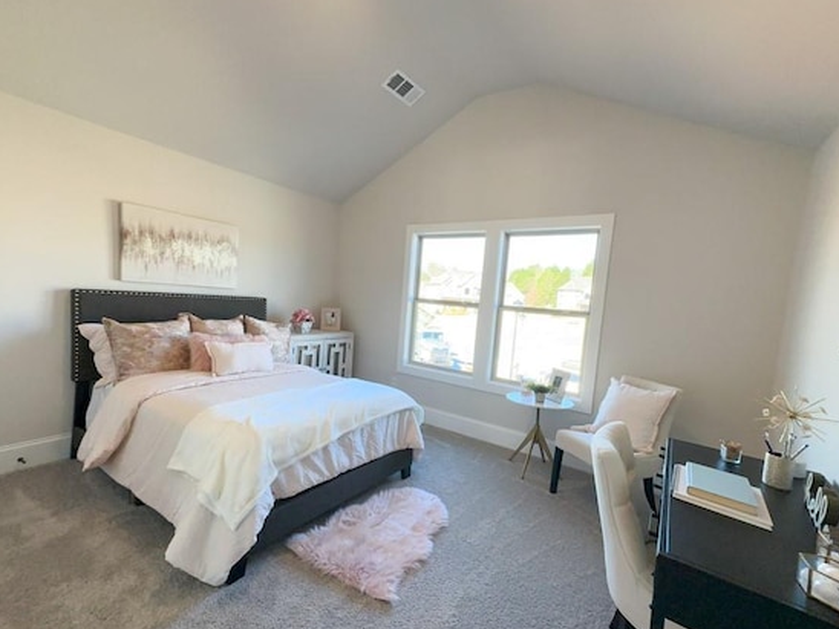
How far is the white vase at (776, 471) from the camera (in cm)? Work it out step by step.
Edges: (777, 454), (777, 490)
Actual span ≈ 13.9 cm
Apparent span = 490 − 454 = 36 px
Focal length ≈ 390 px
Depth = focal length × actual span / apparent span = 390 × 13.9 / 36 = 150.6 cm
